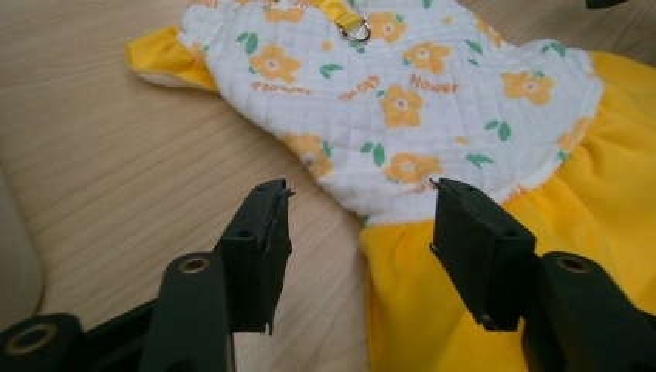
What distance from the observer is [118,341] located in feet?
0.204

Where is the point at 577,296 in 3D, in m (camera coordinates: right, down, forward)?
(0.043, 0.019, 0.057)

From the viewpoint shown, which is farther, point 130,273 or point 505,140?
point 505,140

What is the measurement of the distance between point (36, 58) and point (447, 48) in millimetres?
259

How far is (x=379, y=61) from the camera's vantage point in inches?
8.14

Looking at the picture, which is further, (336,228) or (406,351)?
(336,228)

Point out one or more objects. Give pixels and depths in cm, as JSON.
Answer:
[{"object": "dress", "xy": [401, 99], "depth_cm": 19.1}]

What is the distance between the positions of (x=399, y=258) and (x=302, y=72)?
0.120 meters

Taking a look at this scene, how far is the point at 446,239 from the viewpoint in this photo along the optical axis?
9.4 cm

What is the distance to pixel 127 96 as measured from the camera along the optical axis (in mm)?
195

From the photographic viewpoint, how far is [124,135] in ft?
0.588

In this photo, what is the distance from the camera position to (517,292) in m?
0.071

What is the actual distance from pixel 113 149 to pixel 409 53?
0.180 m

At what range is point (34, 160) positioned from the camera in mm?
168

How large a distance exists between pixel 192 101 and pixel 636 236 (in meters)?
0.236

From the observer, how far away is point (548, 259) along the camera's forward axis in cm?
6.7

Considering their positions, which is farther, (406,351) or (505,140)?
(505,140)

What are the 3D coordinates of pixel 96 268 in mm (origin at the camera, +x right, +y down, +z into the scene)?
(-97, 35, 140)
